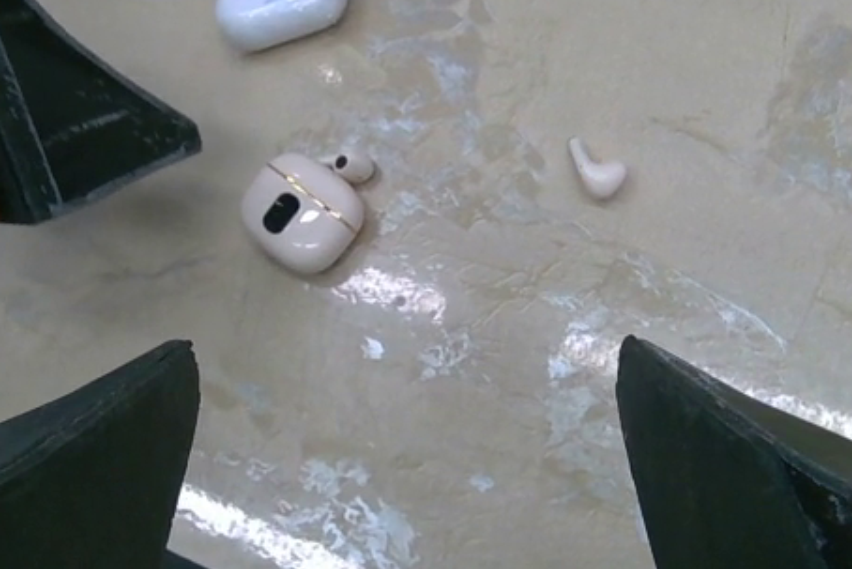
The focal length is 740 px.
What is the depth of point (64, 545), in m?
0.092
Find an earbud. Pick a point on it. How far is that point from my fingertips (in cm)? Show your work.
Where the fingertips would meet: pixel (403, 357), depth: about 14.9 cm
Earbud: pixel (603, 181), depth: about 29.6 cm
Forward = object depth - fingertip depth = 29.6 - 14.9 = 14.7 cm
Right of the fingertips: about 7.8 cm
Down from the fingertips: about -5.3 cm
Distance = sqrt(forward^2 + right^2 + down^2) = sqrt(14.7^2 + 7.8^2 + (-5.3)^2) = 17.5 cm
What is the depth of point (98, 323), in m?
0.349
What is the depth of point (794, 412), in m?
0.267
